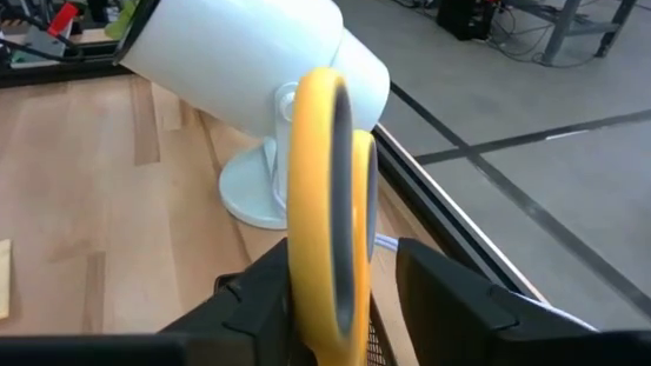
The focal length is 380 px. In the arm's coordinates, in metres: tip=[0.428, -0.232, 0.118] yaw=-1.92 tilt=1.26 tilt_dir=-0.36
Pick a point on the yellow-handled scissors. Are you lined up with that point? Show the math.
Yellow-handled scissors: pixel (332, 151)
Where the gripper would land if it went straight down: (355, 255)
Offset right in the picture: about -0.008 m
Offset up in the picture: about -0.005 m, ignoring height (the point only appears above the landing spot because of the viewpoint)
Picture right, in the arm's axes = (cos(yaw), sin(yaw)) = (cos(-1.92), sin(-1.92)) = (-0.342, -0.940)
Picture up, in the arm's axes = (-sin(yaw), cos(yaw)) = (0.940, -0.342)
Move = offset right * picture right + offset up * picture up = -0.008 * (-0.342, -0.940) + (-0.005) * (0.940, -0.342) = (-0.002, 0.009) m
Goal = tip + move = (0.428, -0.232) + (-0.002, 0.009) = (0.426, -0.223) m
Length of the move = sqrt((-0.002)^2 + 0.009^2) = 0.009 m
Lined up (within 0.02 m)? 0.009 < 0.02, so yes
